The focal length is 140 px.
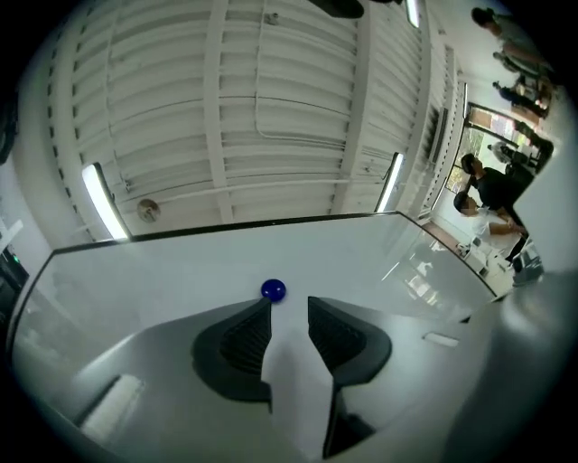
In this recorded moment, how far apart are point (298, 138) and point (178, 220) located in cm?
144.7

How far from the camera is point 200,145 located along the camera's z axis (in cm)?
88.7

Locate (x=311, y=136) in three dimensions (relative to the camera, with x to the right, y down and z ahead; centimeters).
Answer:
(22.7, -97.2, 119.2)

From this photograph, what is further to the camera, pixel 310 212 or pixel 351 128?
pixel 310 212

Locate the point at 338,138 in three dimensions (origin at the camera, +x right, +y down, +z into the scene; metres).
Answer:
(0.558, -1.057, 1.304)

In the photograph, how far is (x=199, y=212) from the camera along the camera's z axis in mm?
1227

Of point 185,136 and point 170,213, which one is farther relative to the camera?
point 170,213

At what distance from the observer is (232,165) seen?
43.51 inches

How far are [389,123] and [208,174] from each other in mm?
2388

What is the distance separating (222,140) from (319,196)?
1262 millimetres

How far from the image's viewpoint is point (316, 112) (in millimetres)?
1059

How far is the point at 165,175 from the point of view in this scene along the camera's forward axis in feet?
2.908

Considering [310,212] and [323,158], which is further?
[310,212]

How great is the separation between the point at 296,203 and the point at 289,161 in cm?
51.5

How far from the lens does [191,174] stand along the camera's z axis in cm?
99.0

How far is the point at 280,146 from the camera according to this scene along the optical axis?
1.160 m

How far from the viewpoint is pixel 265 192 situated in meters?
1.393
